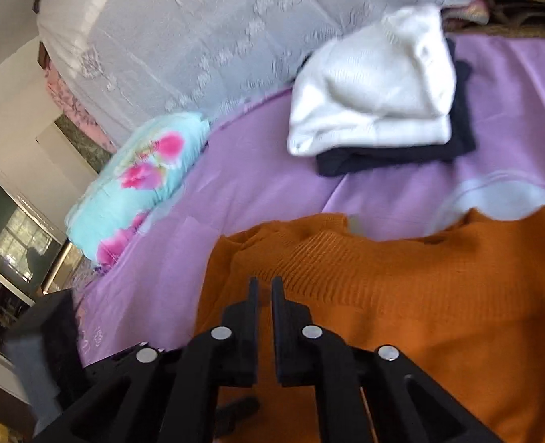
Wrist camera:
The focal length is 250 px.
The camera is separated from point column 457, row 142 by 15.5 cm.
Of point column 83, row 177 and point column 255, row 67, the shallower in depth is point column 255, row 67.
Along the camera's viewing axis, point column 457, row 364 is 8.0 cm out.
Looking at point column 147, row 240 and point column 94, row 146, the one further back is point column 94, row 146.
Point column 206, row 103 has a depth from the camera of 64.6 cm.
